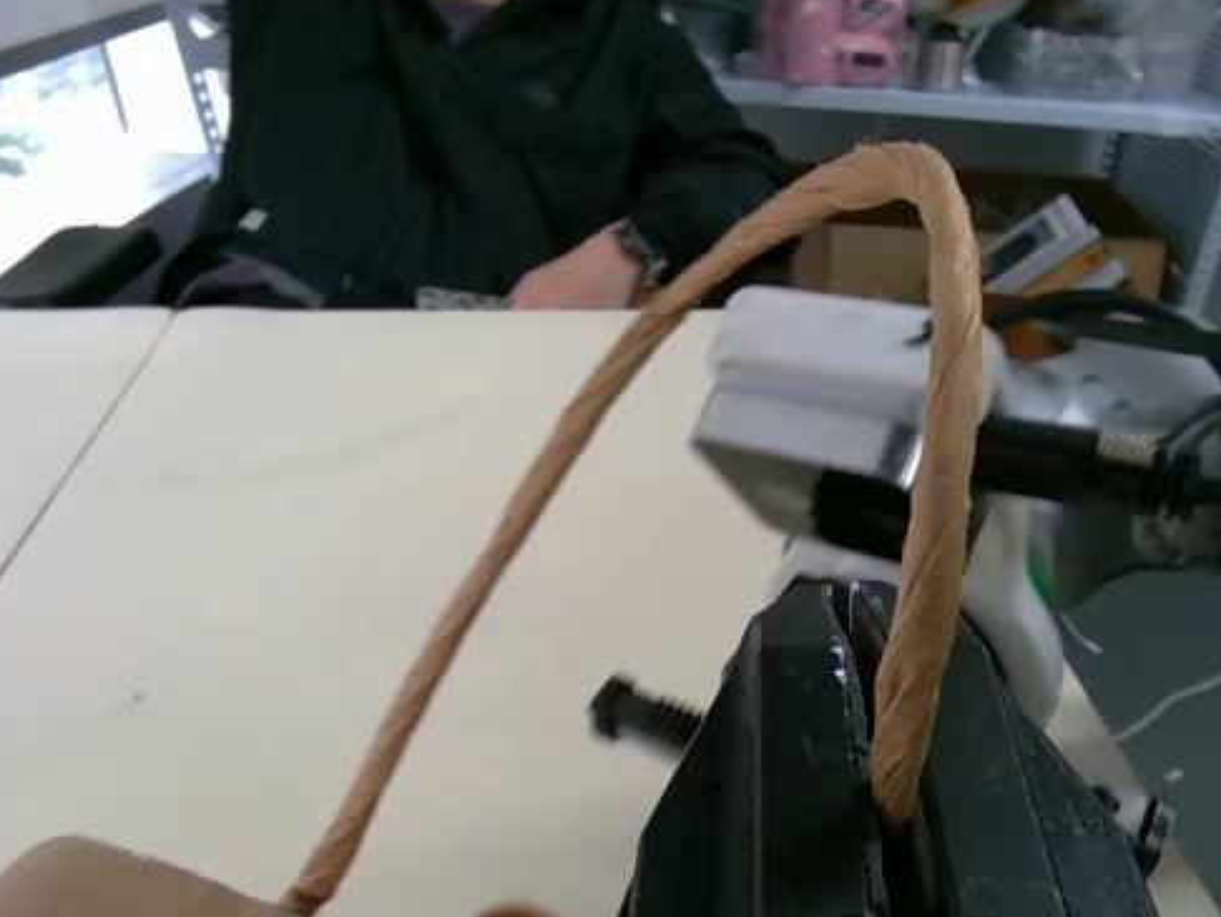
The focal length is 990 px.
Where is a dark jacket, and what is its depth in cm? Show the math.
Location: (408, 159)
Edge pixels: (232, 128), (744, 128)
Apparent size = 744 - 232 = 512 px
Actual size ≈ 48.0 cm
Distance from the camera = focal length · actual size / apparent size = 990 · 48.0 / 512 = 92.8 cm
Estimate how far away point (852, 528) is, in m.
0.164
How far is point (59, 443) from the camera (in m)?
0.453
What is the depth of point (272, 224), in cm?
85.8
